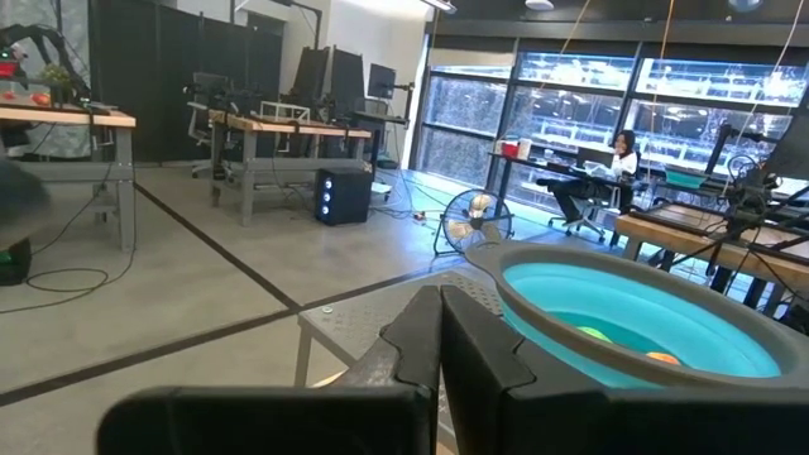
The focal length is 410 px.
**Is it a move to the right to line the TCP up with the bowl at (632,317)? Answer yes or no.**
yes

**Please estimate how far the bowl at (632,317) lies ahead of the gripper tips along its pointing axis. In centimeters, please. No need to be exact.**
22

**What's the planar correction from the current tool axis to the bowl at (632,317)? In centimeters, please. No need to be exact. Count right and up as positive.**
[19, -14]

